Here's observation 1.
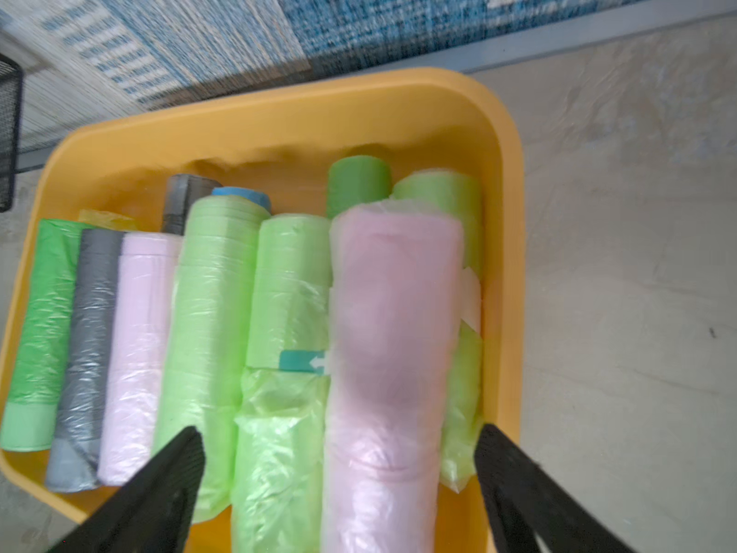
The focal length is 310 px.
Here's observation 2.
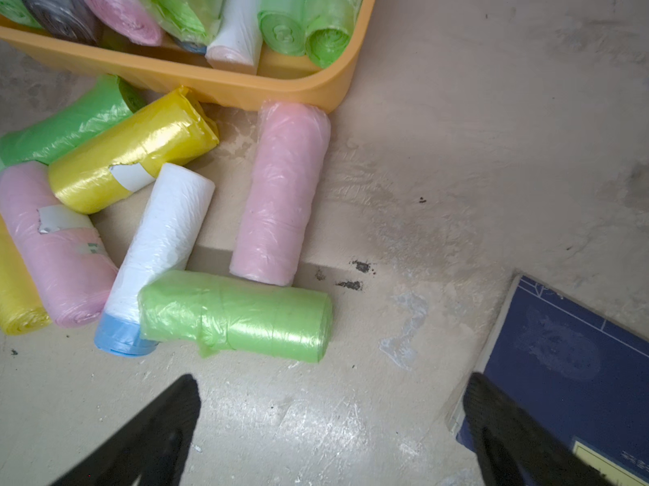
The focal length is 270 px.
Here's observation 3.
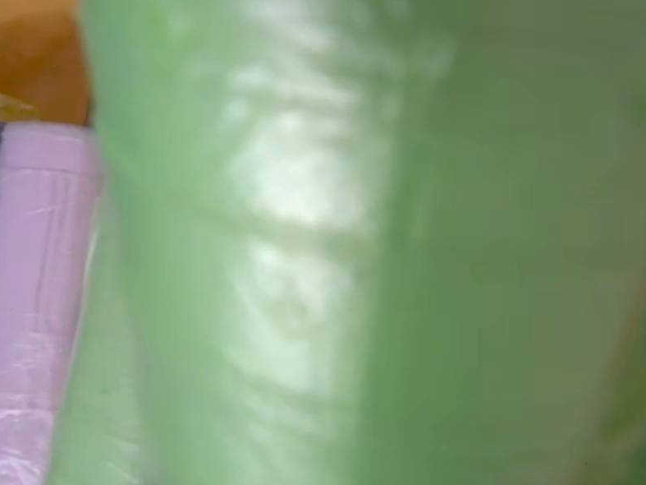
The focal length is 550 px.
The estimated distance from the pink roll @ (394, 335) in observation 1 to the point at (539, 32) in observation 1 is 243 millimetres.
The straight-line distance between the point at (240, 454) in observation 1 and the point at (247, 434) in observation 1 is 10 millimetres.
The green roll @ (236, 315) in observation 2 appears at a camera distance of 202 millimetres.
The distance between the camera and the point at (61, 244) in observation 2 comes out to 229 millimetres.
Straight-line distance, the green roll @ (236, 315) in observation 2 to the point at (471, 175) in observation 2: 230 millimetres.
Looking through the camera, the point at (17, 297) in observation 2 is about 230 millimetres away.
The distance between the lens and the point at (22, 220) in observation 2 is 228 millimetres.
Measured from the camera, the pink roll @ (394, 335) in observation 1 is 118 millimetres away.
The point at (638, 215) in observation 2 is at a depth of 229 millimetres.
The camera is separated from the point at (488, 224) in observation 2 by 240 millimetres.
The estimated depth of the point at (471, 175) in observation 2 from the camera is 247 millimetres.
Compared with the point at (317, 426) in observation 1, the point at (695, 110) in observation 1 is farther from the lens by 55 millimetres.
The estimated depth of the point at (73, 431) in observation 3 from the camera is 128 millimetres.
